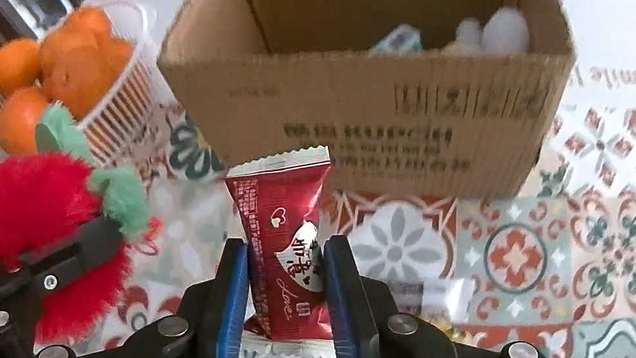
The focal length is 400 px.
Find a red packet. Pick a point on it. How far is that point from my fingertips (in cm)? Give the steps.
Where the fingertips would meet: at (287, 255), depth: about 12.9 cm
Red packet: at (276, 192), depth: about 11.9 cm
Ahead = object depth - fingertip depth = 11.9 - 12.9 = -1.0 cm
Right of the fingertips: about -0.3 cm
Down from the fingertips: about -2.3 cm
Total distance = sqrt(ahead^2 + right^2 + down^2) = sqrt((-1.0)^2 + (-0.3)^2 + (-2.3)^2) = 2.5 cm
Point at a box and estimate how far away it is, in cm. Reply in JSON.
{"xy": [265, 60], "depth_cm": 19.8}
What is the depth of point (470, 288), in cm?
24.0
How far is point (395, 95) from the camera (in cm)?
19.8
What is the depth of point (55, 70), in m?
0.336
